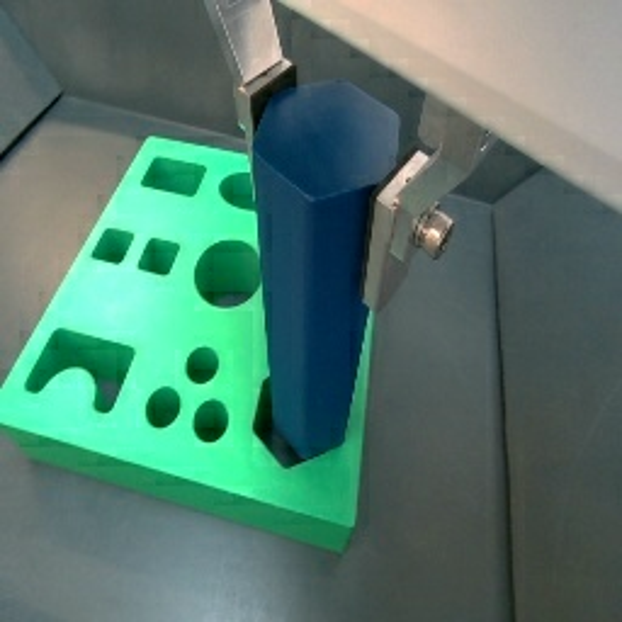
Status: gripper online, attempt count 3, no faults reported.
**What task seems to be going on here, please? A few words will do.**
Fitting a peg into a matching hole

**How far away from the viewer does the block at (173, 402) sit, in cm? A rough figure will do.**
Roughly 25 cm.

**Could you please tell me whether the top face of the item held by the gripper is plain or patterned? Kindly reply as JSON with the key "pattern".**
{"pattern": "plain"}

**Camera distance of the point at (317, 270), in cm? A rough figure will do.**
Maybe 13 cm.

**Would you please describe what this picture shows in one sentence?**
A metal two-fingered gripper holds a tall dark blue prism over a bright green block with variously shaped holes, which sits on a grey surface.

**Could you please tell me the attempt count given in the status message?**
3 attempts

